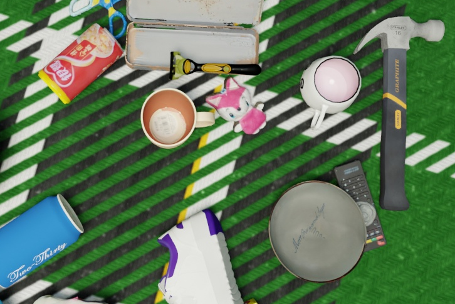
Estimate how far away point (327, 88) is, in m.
0.864
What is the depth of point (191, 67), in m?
0.888
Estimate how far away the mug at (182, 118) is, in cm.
87.5
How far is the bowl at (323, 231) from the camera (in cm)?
88.2
